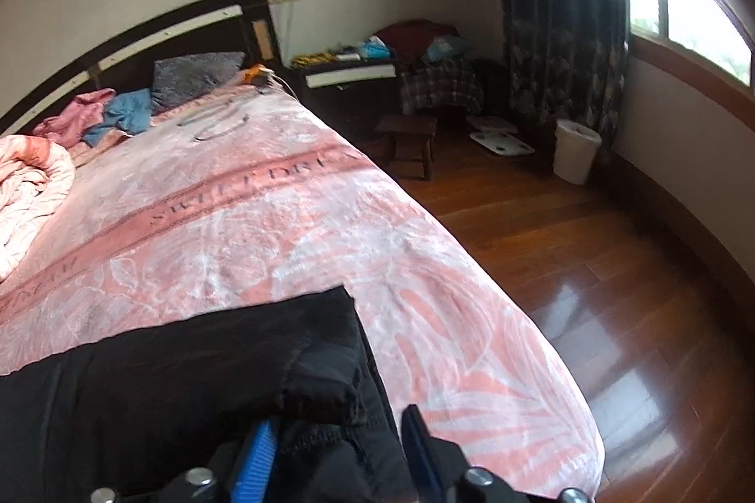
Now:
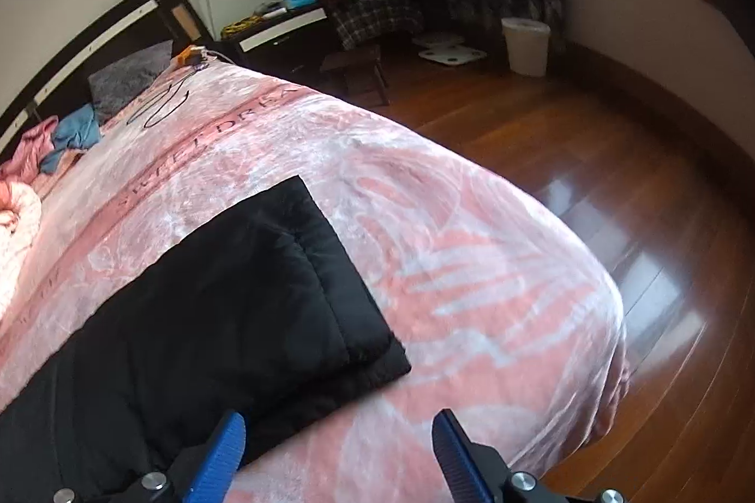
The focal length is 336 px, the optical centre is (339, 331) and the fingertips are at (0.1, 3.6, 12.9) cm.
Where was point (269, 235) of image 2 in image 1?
[306, 337]
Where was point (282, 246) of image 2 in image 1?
[318, 353]
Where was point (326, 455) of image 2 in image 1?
out of view
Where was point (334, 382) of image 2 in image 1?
[348, 501]
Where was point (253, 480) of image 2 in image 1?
out of view
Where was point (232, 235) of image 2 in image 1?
[274, 319]
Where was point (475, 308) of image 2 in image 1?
[482, 454]
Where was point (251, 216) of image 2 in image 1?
[293, 313]
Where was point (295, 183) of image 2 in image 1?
[343, 293]
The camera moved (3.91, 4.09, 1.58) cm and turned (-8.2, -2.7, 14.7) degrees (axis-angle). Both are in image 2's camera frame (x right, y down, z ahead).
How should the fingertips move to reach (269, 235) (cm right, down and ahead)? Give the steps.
In image 1: (306, 337)
Lens distortion: small
With the camera's turn undone = (306, 337) rotated by (8.2, 2.7, -14.7) degrees = (318, 295)
Disparity in y = 295 - 235 = 60 px
Pixels from centre = 295 - 331 = -36 px
Depth = (focal length · move down - pixels from centre · move ahead) / disparity = (336 · 4.09 - (-36) · 1.58) / 60 = (1374.24 - (-56.88)) / 60 = 1431.12 / 60 = 23.9 cm
Right of the camera ≈ -5.2 cm
Down from the camera ≈ -7.2 cm
From the fingertips = (right, down, depth) - fingertips = (-5.2, -7.2, 23.9) - (0.1, 3.6, 12.9) = (-5.3, -10.8, 11.0) cm
Between the fingers? no
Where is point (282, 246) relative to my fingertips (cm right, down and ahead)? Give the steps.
In image 1: (318, 353)
Lens distortion: small
With the camera's turn undone = (318, 353) rotated by (8.2, 2.7, -14.7) degrees = (334, 308)
Disparity in y = 308 - 246 = 62 px
Pixels from centre = 308 - 331 = -23 px
Depth = (focal length · move down - pixels from centre · move ahead) / disparity = (336 · 4.09 - (-23) · 1.58) / 62 = (1374.24 - (-36.34)) / 62 = 1410.58 / 62 = 22.8 cm
Right of the camera ≈ -4.0 cm
Down from the camera ≈ -6.0 cm
From the fingertips = (right, down, depth) - fingertips = (-4.0, -6.0, 22.8) - (0.1, 3.6, 12.9) = (-4.1, -9.6, 9.9) cm
Between the fingers? no
